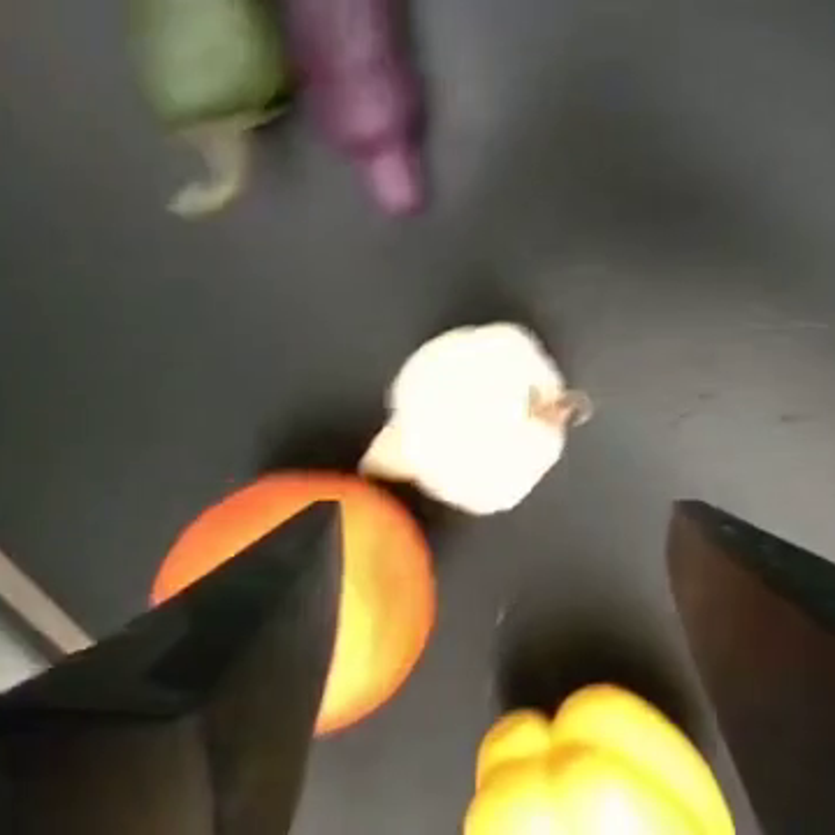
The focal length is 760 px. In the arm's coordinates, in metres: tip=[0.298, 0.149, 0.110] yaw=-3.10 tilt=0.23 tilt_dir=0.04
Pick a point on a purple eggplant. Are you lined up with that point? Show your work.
Purple eggplant: pixel (360, 89)
Going straight down, the gripper lands at: (583, 341)
Gap right in the picture ≈ -0.051 m
Gap up in the picture ≈ 0.065 m
Picture right, in the arm's axes = (cos(yaw), sin(yaw)) = (cos(-3.10), sin(-3.10)) = (-0.999, -0.042)
Picture up, in the arm's axes = (-sin(yaw), cos(yaw)) = (0.042, -0.999)
Move = gap right × picture right + gap up × picture up = -0.051 × (-0.999, -0.042) + 0.065 × (0.042, -0.999) = (0.054, -0.063) m
Target = tip + move = (0.298, 0.149) + (0.054, -0.063) = (0.352, 0.086) m
Distance to move = √(0.054² + (-0.063)²) = 0.083 m
Lined up (within 0.02 m)? 0.083 ≥ 0.02, so no
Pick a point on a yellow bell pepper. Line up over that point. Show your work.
Yellow bell pepper: pixel (599, 773)
Going straight down, the gripper lands at: (583, 341)
Gap right in the picture ≈ 0.015 m
Gap up in the picture ≈ -0.106 m
Picture right, in the arm's axes = (cos(yaw), sin(yaw)) = (cos(-3.10), sin(-3.10)) = (-0.999, -0.042)
Picture up, in the arm's axes = (-sin(yaw), cos(yaw)) = (0.042, -0.999)
Move = gap right × picture right + gap up × picture up = 0.015 × (-0.999, -0.042) + (-0.106) × (0.042, -0.999) = (-0.019, 0.105) m
Target = tip + move = (0.298, 0.149) + (-0.019, 0.105) = (0.279, 0.254) m
Distance to move = √((-0.019)² + 0.105²) = 0.107 m
Lined up to begin with (within 0.02 m)? 0.107 ≥ 0.02, so no
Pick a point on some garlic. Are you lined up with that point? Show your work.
Garlic: pixel (485, 409)
Going straight down, the gripper lands at: (583, 341)
Gap right in the picture ≈ -0.020 m
Gap up in the picture ≈ -0.007 m
Picture right, in the arm's axes = (cos(yaw), sin(yaw)) = (cos(-3.10), sin(-3.10)) = (-0.999, -0.042)
Picture up, in the arm's axes = (-sin(yaw), cos(yaw)) = (0.042, -0.999)
Move = gap right × picture right + gap up × picture up = -0.020 × (-0.999, -0.042) + (-0.007) × (0.042, -0.999) = (0.020, 0.008) m
Target = tip + move = (0.298, 0.149) + (0.020, 0.008) = (0.318, 0.157) m
Distance to move = √(0.020² + 0.008²) = 0.022 m
Lined up (within 0.02 m)? 0.022 ≥ 0.02, so no
